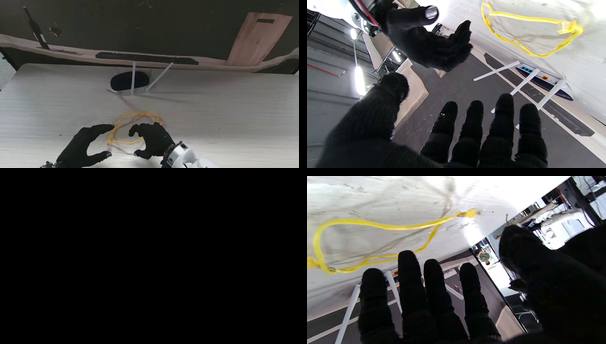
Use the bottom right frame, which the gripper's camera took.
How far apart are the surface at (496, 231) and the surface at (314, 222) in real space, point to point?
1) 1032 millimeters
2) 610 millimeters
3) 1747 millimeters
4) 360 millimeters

3

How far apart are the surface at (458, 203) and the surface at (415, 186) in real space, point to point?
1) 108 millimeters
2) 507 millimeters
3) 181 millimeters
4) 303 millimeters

1

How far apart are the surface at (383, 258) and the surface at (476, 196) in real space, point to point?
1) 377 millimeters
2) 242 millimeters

2

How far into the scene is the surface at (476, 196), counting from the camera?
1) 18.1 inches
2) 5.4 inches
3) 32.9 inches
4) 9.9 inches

4

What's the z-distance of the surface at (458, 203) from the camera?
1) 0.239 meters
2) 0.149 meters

1

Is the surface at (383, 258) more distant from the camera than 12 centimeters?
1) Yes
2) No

1

